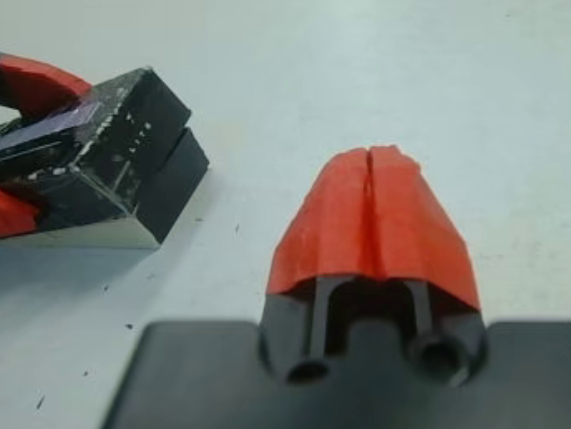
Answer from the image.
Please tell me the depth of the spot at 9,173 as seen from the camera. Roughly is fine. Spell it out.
Nineteen centimetres.
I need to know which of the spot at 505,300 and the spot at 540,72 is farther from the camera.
The spot at 540,72.
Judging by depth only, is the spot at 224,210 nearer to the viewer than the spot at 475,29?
Yes.
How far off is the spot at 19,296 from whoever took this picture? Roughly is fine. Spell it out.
Nineteen centimetres.
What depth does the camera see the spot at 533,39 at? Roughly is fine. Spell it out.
Twenty-one centimetres.
